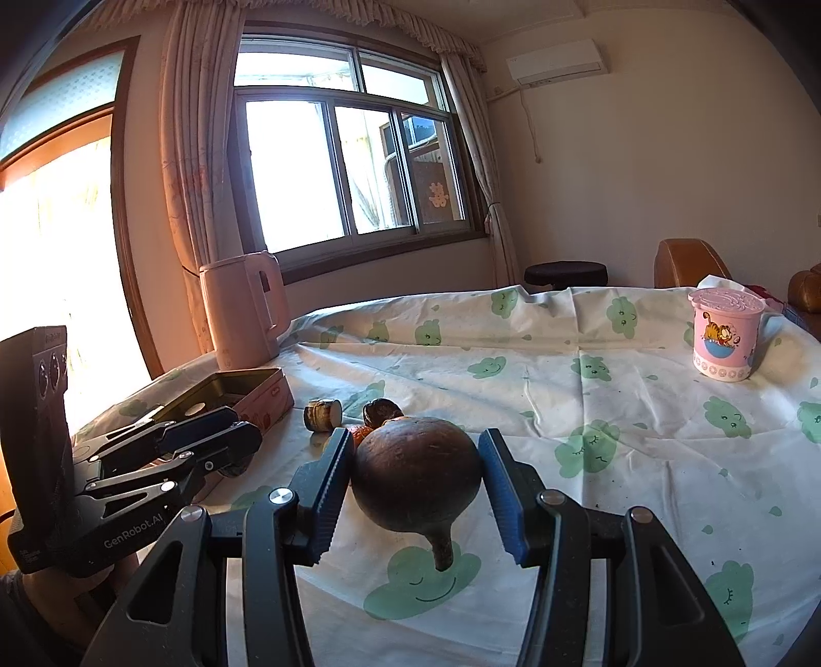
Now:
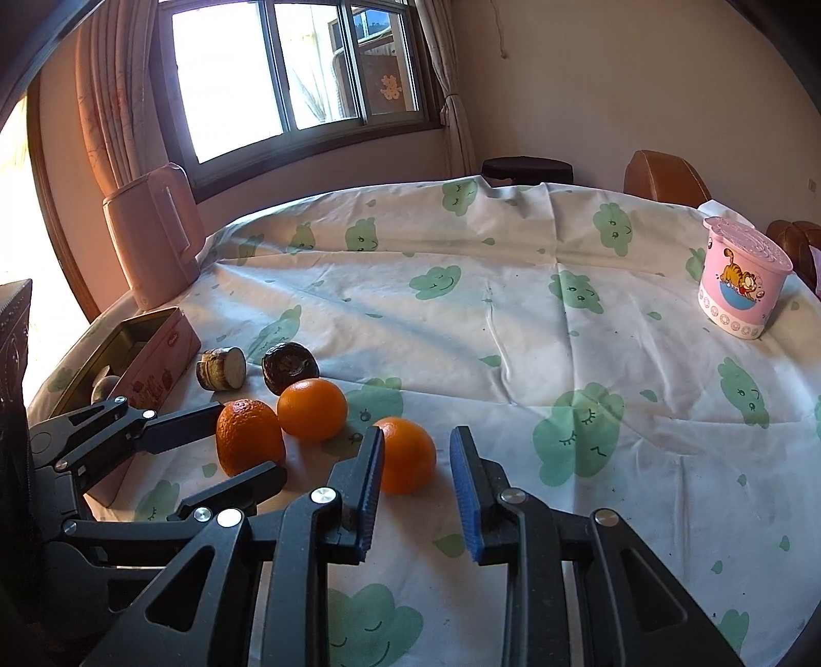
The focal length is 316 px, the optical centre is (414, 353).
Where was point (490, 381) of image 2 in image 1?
[526, 425]
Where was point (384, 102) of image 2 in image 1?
[433, 210]
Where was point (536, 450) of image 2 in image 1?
[556, 459]
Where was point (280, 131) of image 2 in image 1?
[341, 234]
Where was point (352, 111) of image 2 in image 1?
[404, 219]
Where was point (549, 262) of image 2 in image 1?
[573, 350]
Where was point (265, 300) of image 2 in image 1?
[351, 376]
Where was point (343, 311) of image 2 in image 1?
[418, 385]
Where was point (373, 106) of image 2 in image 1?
[424, 215]
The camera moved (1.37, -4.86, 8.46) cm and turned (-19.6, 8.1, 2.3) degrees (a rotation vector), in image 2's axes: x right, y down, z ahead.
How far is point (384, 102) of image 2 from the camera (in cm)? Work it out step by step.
In image 1: (433, 210)
Lens distortion: too large to triangulate
Estimated depth ≈ 153.0 cm
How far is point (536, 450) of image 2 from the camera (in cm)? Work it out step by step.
In image 1: (556, 459)
Lens distortion: too large to triangulate
Estimated depth ≈ 14.1 cm
